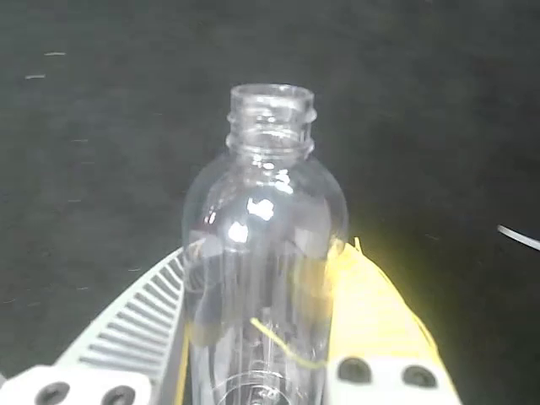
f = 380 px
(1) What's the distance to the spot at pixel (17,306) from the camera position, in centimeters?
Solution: The spot at pixel (17,306) sits about 25.2 cm away.
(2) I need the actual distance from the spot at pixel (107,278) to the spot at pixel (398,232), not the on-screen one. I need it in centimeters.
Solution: Around 17.7 cm.
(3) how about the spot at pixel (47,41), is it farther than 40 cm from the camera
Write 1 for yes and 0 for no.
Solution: 0
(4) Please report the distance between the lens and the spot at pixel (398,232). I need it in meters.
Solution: About 0.209 m.
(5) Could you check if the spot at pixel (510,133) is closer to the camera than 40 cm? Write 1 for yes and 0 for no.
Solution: 1
